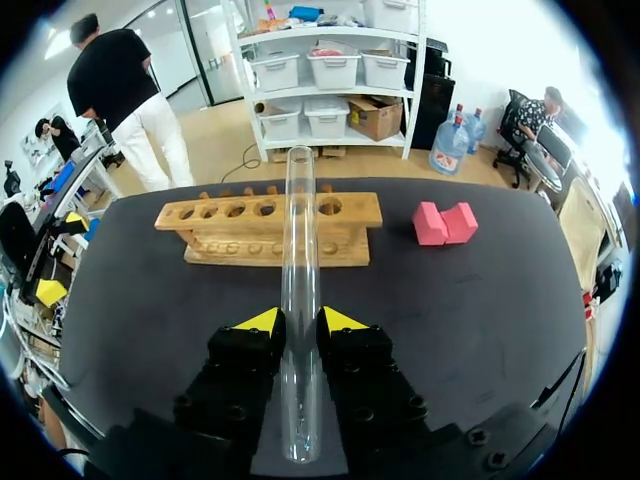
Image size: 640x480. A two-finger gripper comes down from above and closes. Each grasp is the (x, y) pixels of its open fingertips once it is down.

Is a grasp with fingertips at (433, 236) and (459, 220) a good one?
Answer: No

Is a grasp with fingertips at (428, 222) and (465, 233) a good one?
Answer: No

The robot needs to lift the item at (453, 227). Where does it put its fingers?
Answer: [[440, 206], [447, 253]]

